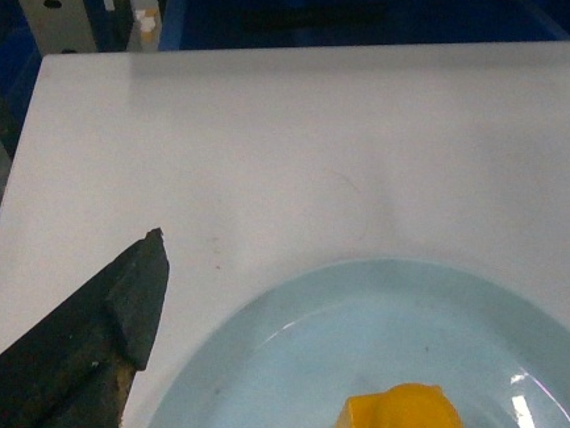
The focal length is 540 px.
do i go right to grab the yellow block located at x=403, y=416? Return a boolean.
true
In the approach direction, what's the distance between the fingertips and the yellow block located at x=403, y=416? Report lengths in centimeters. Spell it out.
one centimetre
